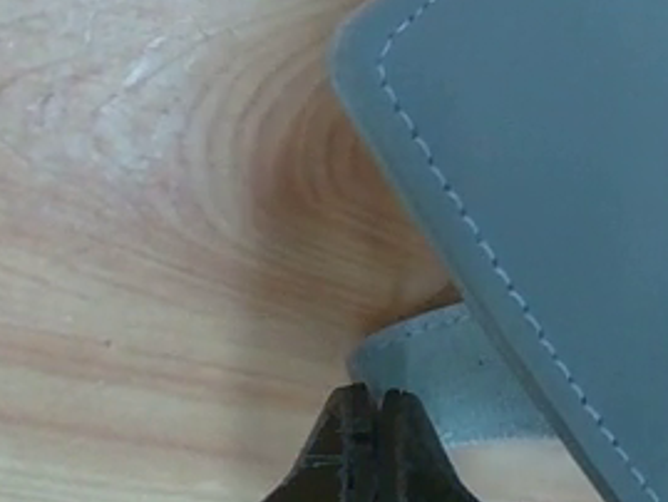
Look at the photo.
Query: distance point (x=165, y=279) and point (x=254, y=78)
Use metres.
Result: 0.031 metres
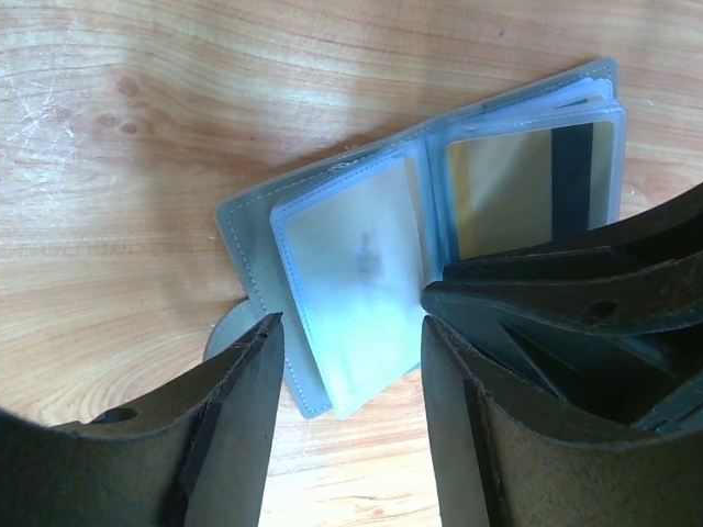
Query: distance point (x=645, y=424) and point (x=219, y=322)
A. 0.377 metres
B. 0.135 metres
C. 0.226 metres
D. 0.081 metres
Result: B
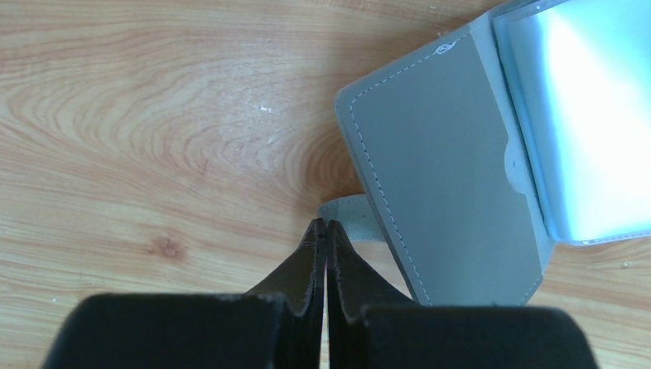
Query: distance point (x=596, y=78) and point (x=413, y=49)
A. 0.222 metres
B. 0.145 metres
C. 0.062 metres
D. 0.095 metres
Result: C
